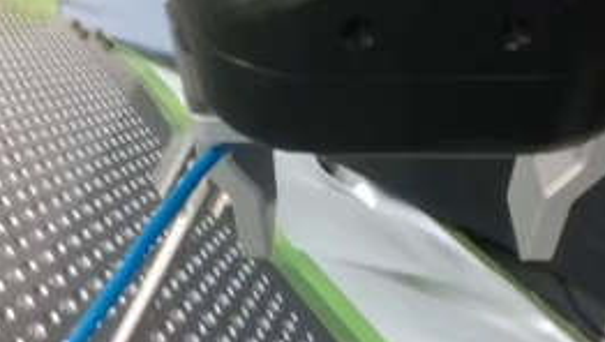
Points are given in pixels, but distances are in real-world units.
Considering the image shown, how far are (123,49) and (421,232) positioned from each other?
0.421 metres

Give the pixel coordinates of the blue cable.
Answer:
[123,285]

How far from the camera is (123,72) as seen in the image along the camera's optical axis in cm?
75.8

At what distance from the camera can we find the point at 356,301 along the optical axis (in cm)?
51.7

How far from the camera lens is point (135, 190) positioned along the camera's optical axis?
49.8cm

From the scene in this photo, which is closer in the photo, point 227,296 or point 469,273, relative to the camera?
point 227,296

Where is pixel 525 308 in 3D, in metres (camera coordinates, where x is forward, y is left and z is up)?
(0.755, -0.245, -0.151)

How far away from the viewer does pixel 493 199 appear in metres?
0.930

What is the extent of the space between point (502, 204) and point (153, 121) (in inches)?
19.47

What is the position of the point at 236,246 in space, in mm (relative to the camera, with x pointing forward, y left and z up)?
(500, 47, -53)

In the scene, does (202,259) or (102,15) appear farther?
(102,15)

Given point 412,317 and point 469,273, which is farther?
point 469,273

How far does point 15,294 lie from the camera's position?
12.78 inches

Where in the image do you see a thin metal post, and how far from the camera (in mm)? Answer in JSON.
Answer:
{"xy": [128, 326], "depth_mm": 250}

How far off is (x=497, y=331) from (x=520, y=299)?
0.173 m

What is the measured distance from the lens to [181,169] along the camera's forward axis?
0.753 feet

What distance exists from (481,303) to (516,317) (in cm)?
4.8

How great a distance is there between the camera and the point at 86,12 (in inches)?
33.53

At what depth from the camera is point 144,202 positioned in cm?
48.7
